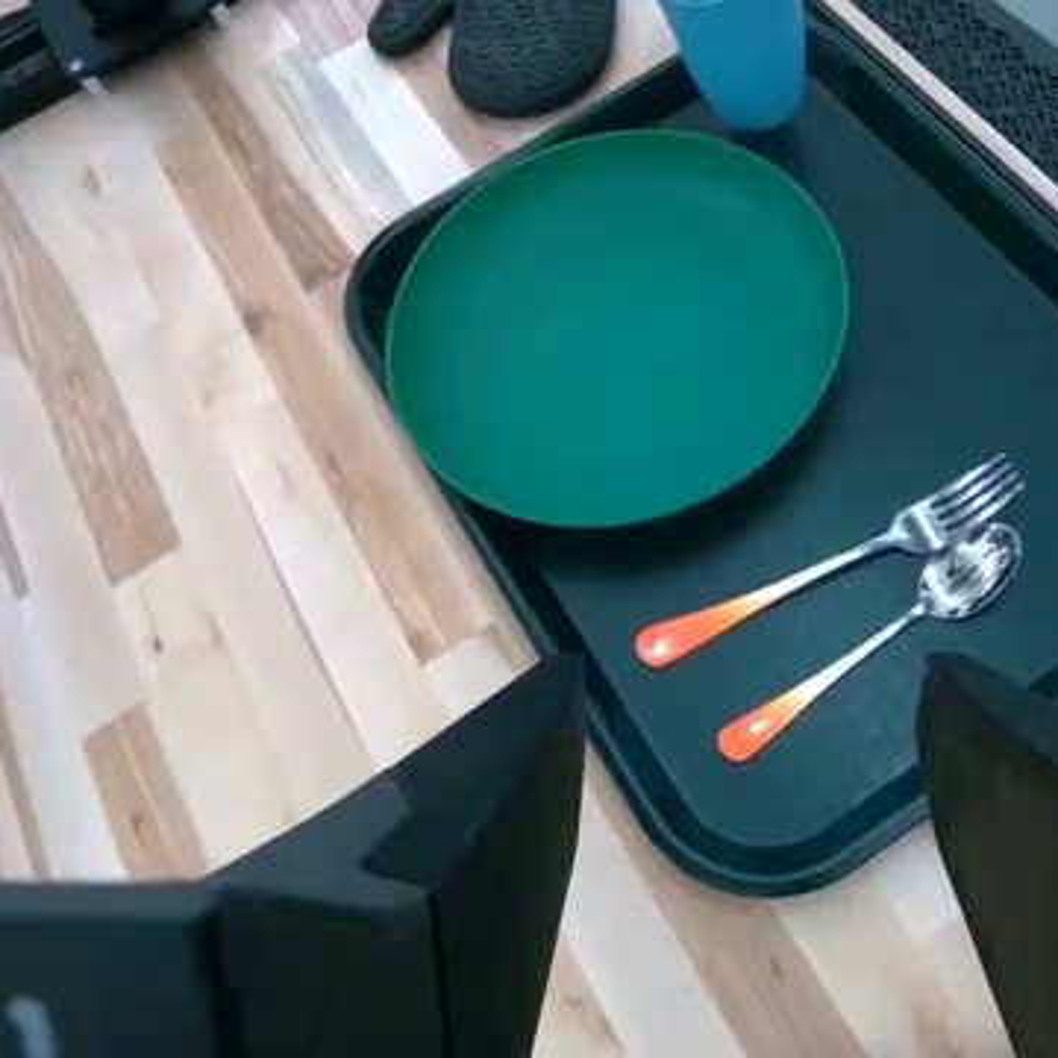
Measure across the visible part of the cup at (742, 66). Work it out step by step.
True size ≈ 6.7 cm
Edges: (686, 66), (803, 66)
Size in pixels = 803 - 686 = 117 px
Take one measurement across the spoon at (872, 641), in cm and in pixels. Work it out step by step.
True size ≈ 18.0 cm
Edges: (718, 749), (1018, 541)
Size in pixels = √((1018 - 718)² + (749 - 541)²) = 365 px
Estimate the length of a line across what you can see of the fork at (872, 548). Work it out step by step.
True size ≈ 21.3 cm
Edges: (644, 661), (1019, 477)
Size in pixels = √((1019 - 644)² + (661 - 477)²) = 418 px
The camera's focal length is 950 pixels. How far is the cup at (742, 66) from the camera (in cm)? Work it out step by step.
Depth = focal length · true size / size in pixels = 950 · 6.7 / 117 = 54.4 cm
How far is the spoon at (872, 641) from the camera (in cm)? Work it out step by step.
Depth = focal length · true size / size in pixels = 950 · 18.0 / 365 = 46.8 cm
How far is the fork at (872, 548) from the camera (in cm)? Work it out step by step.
Depth = focal length · true size / size in pixels = 950 · 21.3 / 418 = 48.4 cm
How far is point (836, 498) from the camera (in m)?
0.494
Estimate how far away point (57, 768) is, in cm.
49.6
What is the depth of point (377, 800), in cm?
7.0
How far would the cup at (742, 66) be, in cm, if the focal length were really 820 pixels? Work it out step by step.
Depth = focal length · true size / size in pixels = 820 · 6.7 / 117 = 47.0 cm
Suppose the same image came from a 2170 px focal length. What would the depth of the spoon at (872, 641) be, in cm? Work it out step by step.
Depth = focal length · true size / size in pixels = 2170 · 18.0 / 365 = 107.0 cm
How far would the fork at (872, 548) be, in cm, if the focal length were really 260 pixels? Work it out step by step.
Depth = focal length · true size / size in pixels = 260 · 21.3 / 418 = 13.2 cm
